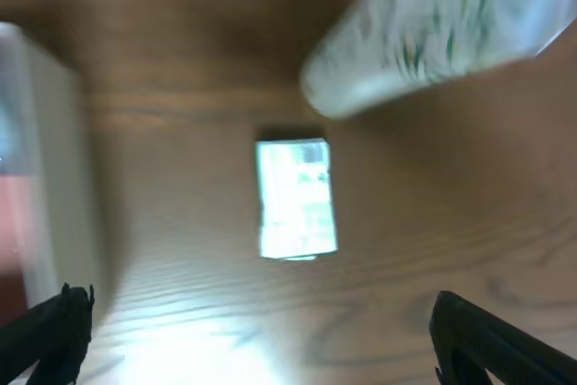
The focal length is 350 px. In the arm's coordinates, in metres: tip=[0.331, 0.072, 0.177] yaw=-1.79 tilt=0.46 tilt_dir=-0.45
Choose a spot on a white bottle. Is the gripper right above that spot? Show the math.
White bottle: at (403, 44)
Going straight down, the gripper lands at: (233, 237)
Error right in the picture ≈ 0.060 m
Error up in the picture ≈ 0.093 m
Picture right, in the arm's axes = (cos(yaw), sin(yaw)) = (cos(-1.79), sin(-1.79)) = (-0.217, -0.976)
Picture up, in the arm's axes = (-sin(yaw), cos(yaw)) = (0.976, -0.217)
Move = error right × picture right + error up × picture up = 0.060 × (-0.217, -0.976) + 0.093 × (0.976, -0.217) = (0.078, -0.079) m
Target = tip + move = (0.331, 0.072) + (0.078, -0.079) = (0.409, -0.007) m
Distance to move = √(0.078² + (-0.079)²) = 0.111 m
Lined up (within 0.02 m)? 0.111 ≥ 0.02, so no
